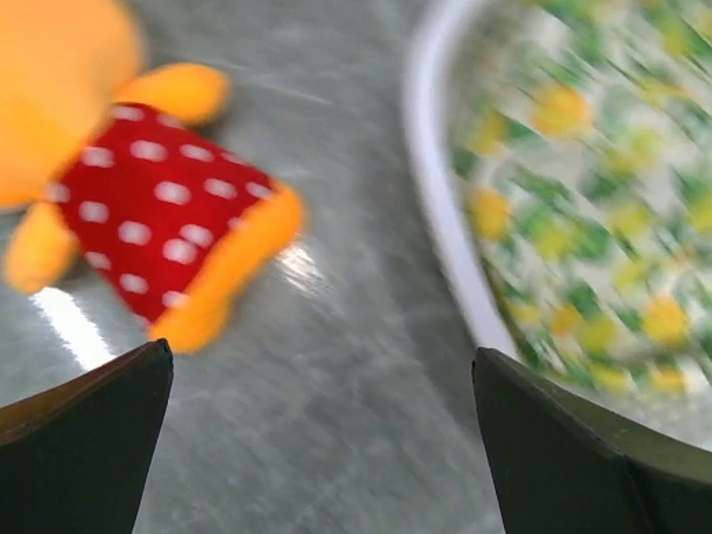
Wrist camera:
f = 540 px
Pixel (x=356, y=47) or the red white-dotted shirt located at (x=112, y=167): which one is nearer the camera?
red white-dotted shirt located at (x=112, y=167)

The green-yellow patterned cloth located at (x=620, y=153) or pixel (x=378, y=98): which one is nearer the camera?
green-yellow patterned cloth located at (x=620, y=153)

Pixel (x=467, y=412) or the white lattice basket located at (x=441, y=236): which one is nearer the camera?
white lattice basket located at (x=441, y=236)

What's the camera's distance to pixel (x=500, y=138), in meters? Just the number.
0.235

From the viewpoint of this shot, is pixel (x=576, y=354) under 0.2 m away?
no

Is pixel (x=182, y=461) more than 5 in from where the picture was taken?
yes

